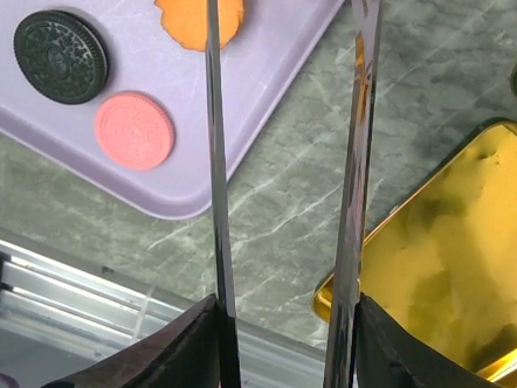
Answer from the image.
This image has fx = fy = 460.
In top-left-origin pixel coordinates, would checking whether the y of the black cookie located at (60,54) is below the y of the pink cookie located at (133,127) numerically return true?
yes
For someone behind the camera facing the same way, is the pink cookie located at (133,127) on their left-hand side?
yes
